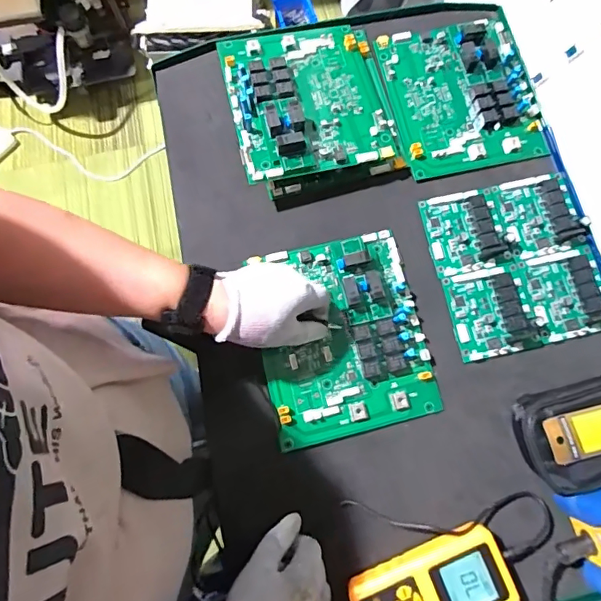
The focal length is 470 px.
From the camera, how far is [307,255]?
20.37 inches

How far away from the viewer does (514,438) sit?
493 millimetres

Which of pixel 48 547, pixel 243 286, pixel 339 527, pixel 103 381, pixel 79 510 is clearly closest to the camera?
pixel 48 547

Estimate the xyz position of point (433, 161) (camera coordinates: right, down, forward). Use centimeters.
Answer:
(16.0, -16.9, 53.7)

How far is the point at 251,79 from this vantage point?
1.649 ft

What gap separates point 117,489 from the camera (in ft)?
1.10

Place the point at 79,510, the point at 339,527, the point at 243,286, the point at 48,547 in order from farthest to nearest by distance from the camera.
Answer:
the point at 339,527 > the point at 243,286 > the point at 79,510 > the point at 48,547

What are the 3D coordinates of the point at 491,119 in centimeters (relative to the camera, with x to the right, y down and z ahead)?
(23.4, -22.2, 53.8)

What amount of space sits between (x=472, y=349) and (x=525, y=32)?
2.446 feet

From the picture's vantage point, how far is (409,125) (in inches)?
21.42

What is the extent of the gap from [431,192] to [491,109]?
13.3 centimetres

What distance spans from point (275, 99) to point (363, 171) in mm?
132

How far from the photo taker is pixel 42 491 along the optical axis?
236mm

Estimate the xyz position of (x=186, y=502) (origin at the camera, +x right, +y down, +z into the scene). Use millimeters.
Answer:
(-95, 168, 424)

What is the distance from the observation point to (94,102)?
1447mm

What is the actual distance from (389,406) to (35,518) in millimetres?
342

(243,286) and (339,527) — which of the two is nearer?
(243,286)

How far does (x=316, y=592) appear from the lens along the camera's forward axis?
1.397 ft

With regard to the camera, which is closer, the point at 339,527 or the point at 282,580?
the point at 282,580

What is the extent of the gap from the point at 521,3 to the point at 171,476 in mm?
1031

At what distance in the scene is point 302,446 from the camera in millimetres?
492

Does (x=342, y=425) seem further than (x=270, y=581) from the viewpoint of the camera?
Yes

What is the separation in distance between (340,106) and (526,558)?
508 millimetres
